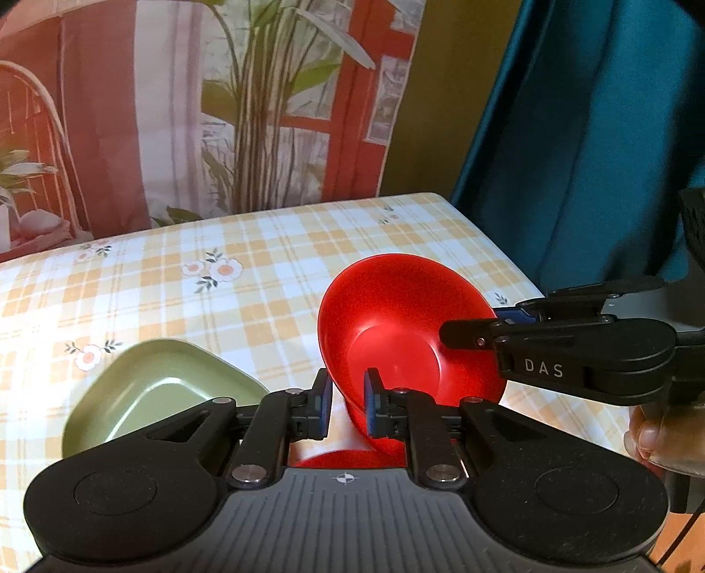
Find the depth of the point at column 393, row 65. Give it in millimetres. Maybe 410 millimeters.
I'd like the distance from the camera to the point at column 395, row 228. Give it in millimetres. 474 millimeters from the camera.
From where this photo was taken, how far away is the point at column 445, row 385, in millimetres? Approximately 208 millimeters.
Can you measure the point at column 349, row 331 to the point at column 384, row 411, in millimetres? About 114 millimeters, straight-line.
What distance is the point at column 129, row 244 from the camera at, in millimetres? I'd estimate 366 millimeters.
